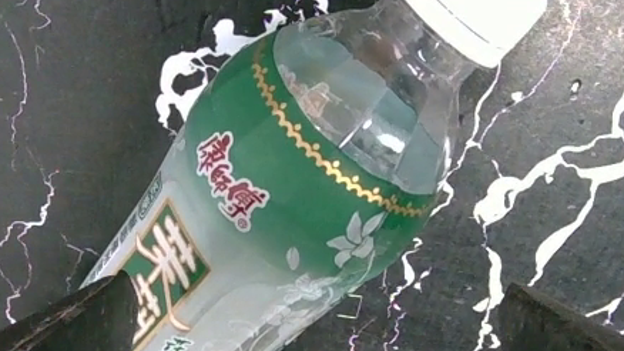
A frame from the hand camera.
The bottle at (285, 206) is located 0.028 metres from the end effector's fingertips.
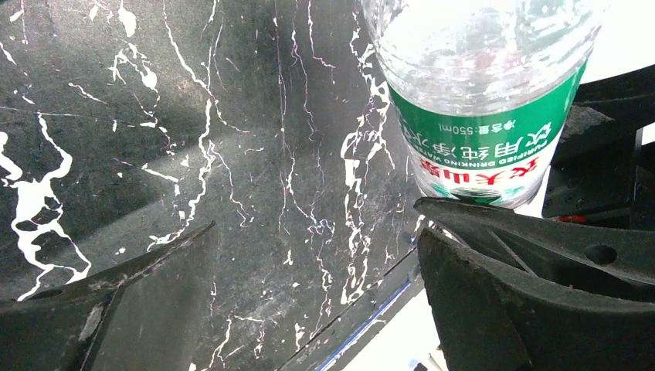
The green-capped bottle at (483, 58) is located 0.093 metres from the end effector's fingertips.
